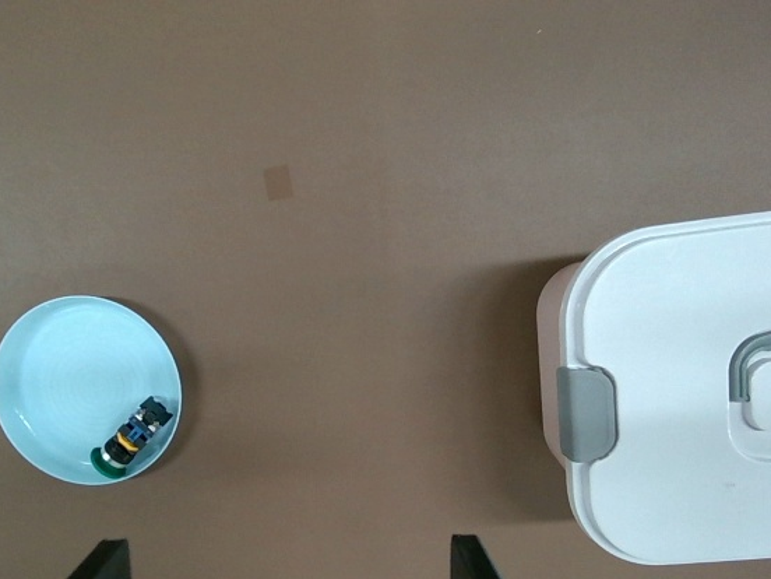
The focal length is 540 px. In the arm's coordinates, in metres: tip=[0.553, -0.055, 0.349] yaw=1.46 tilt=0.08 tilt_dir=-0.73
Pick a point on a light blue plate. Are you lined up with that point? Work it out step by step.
Light blue plate: at (77, 364)
Going straight down, the gripper lands at: (334, 349)
Gap right in the picture ≈ -0.254 m
Gap up in the picture ≈ -0.010 m
Picture right, in the arm's axes = (cos(yaw), sin(yaw)) = (cos(1.46), sin(1.46)) = (0.111, 0.994)
Picture up, in the arm's axes = (-sin(yaw), cos(yaw)) = (-0.994, 0.111)
Move = gap right * picture right + gap up * picture up = -0.254 * (0.111, 0.994) + (-0.010) * (-0.994, 0.111) = (-0.018, -0.254) m
Goal = tip + move = (0.553, -0.055) + (-0.018, -0.254) = (0.535, -0.309) m
Distance to move = sqrt((-0.018)^2 + (-0.254)^2) = 0.255 m
Lined up (within 0.02 m)? 0.255 >= 0.02, so no
